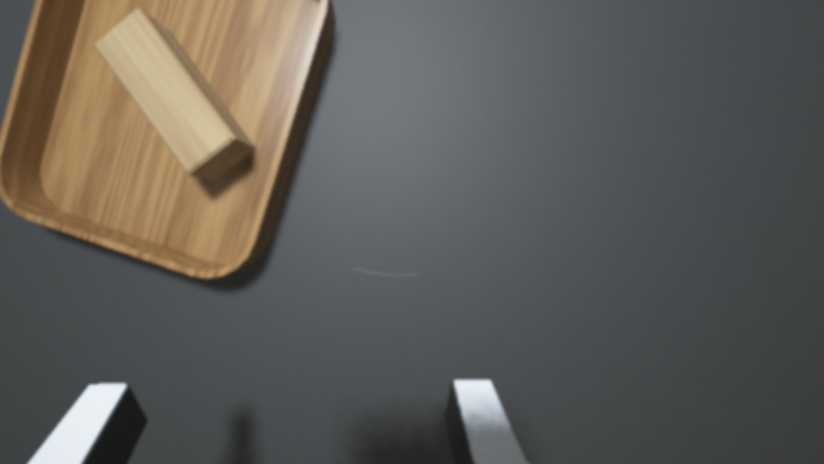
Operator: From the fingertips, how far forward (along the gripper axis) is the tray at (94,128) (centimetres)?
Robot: Approximately 13.8 cm.
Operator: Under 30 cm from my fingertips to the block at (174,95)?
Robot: yes
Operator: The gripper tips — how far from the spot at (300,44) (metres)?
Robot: Distance is 0.169 m.
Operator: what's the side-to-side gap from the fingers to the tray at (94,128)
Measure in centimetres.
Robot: Just about 12.5 cm left.
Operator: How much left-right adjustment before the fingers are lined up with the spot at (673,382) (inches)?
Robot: Something like 7.0 in right.
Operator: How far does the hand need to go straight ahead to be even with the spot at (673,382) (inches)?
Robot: The spot at (673,382) is 2.1 in ahead.
